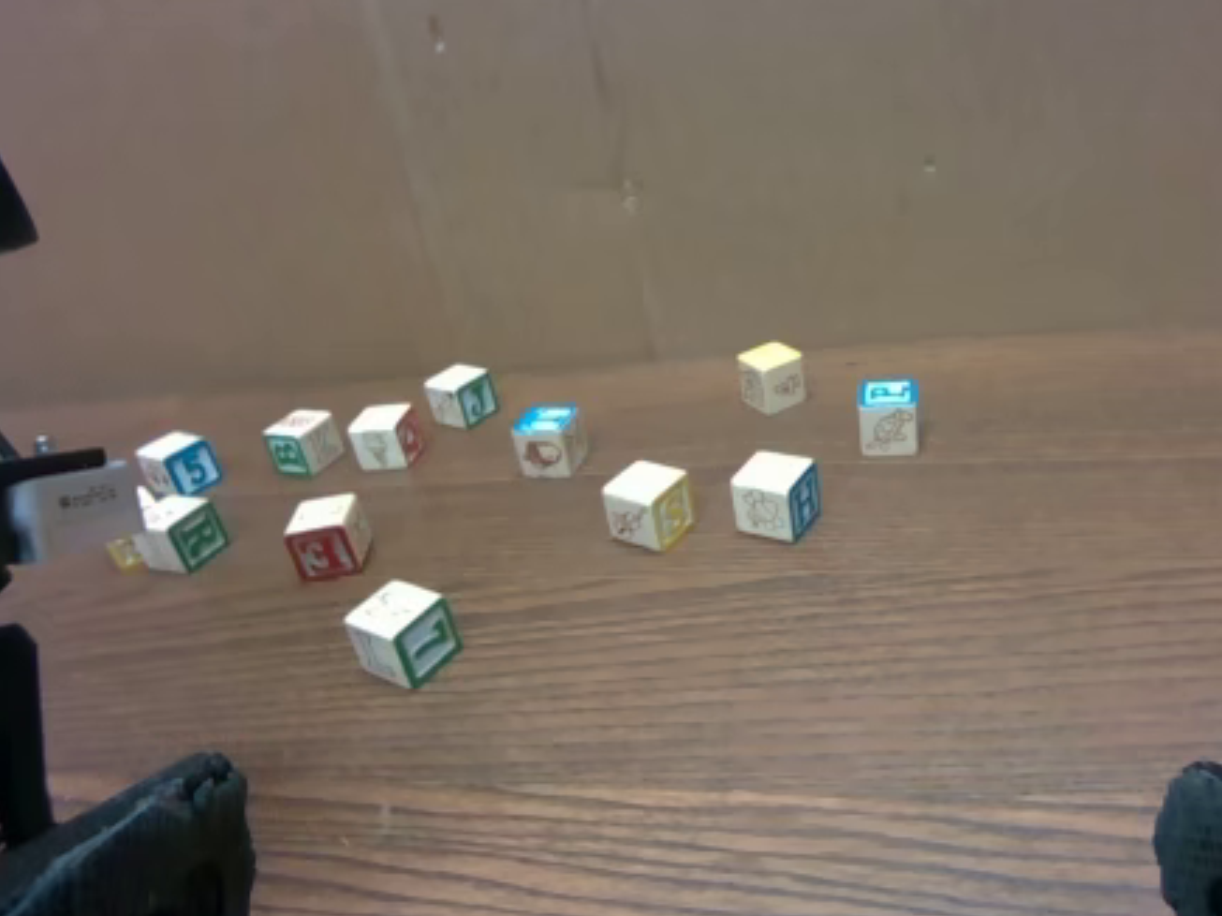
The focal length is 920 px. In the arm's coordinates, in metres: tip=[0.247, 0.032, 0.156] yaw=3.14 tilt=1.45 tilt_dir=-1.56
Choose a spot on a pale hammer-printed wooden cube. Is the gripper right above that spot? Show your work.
Pale hammer-printed wooden cube: at (400, 627)
Spot straight below the gripper: below the image
Gap right in the image ≈ -0.151 m
Gap up in the image ≈ 0.215 m
Image right, in the arm's axes = (cos(yaw), sin(yaw)) = (cos(3.14), sin(3.14)) = (-1.000, 0.002)
Image up, in the arm's axes = (-sin(yaw), cos(yaw)) = (-0.002, -1.000)
Move = gap right · image right + gap up · image up = -0.151 · (-1.000, 0.002) + 0.215 · (-0.002, -1.000) = (0.151, -0.215) m
New position = tip + move = (0.247, 0.032) + (0.151, -0.215) = (0.398, -0.183) m
Distance to move = √(0.151² + (-0.215)²) = 0.263 m
Lined up (within 0.02 m)? 0.263 ≥ 0.02, so no
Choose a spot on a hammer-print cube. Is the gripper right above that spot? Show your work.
Hammer-print cube: at (330, 529)
Spot straight below the gripper: below the image
Gap right in the image ≈ -0.216 m
Gap up in the image ≈ 0.302 m
Image right, in the arm's axes = (cos(yaw), sin(yaw)) = (cos(3.14), sin(3.14)) = (-1.000, 0.002)
Image up, in the arm's axes = (-sin(yaw), cos(yaw)) = (-0.002, -1.000)
Move = gap right · image right + gap up · image up = -0.216 · (-1.000, 0.002) + 0.302 · (-0.002, -1.000) = (0.215, -0.302) m
New position = tip + move = (0.247, 0.032) + (0.215, -0.302) = (0.462, -0.270) m
Distance to move = √(0.215² + (-0.302)²) = 0.371 m
Lined up (within 0.02 m)? 0.371 ≥ 0.02, so no
